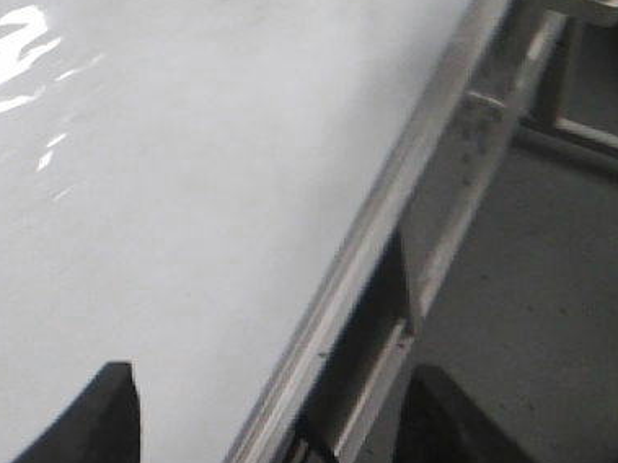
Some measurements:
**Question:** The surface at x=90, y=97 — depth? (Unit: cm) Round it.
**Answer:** Estimated at 27 cm.

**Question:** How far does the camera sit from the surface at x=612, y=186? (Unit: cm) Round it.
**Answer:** It's roughly 127 cm from the lens.

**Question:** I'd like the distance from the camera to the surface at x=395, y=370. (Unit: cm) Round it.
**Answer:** 73 cm or so.

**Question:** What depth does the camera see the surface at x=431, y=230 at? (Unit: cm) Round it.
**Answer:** Approximately 70 cm.

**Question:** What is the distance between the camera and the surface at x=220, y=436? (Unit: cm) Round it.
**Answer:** Around 31 cm.

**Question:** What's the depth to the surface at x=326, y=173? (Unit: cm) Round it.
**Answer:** Roughly 34 cm.

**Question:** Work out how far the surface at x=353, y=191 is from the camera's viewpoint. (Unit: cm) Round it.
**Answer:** Somewhere near 34 cm.

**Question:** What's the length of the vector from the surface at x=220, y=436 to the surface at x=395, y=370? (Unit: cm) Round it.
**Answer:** I get 44 cm.

